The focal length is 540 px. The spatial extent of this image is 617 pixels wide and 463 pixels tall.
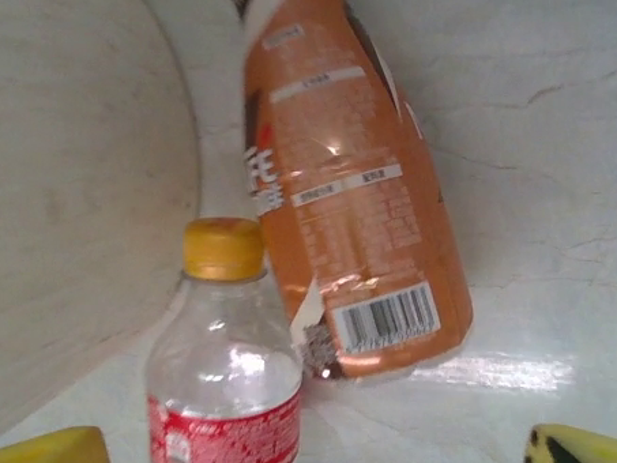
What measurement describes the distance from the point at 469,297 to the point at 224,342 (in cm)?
8.7

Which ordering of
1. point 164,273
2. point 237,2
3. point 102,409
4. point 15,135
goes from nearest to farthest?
point 15,135 < point 237,2 < point 164,273 < point 102,409

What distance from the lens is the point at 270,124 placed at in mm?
158

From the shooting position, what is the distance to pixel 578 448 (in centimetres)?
7.7

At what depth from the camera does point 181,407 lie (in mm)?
186

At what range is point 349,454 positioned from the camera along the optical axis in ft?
0.763

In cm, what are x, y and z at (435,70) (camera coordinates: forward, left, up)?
(18.7, -4.4, 5.6)

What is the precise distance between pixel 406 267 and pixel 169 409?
0.333 feet

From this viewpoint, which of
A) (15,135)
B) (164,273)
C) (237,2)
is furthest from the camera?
(164,273)

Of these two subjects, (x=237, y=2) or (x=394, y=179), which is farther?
(x=237, y=2)

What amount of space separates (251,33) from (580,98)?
106mm

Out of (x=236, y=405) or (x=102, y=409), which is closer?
(x=236, y=405)

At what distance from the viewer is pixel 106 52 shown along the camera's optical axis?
7.16 inches

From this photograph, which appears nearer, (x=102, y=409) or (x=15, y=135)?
(x=15, y=135)

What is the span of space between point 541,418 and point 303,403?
3.88 inches

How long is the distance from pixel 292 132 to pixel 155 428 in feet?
0.395

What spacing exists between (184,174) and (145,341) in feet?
0.308

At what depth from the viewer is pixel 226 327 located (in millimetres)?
193

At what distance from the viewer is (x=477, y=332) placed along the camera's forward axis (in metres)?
0.199

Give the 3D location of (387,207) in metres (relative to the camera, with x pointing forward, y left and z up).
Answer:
(0.149, -0.022, 0.007)

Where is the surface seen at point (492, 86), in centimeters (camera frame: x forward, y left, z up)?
(18.1, -6.2, 4.9)

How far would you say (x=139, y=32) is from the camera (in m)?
0.207

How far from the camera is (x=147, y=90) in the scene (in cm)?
20.0
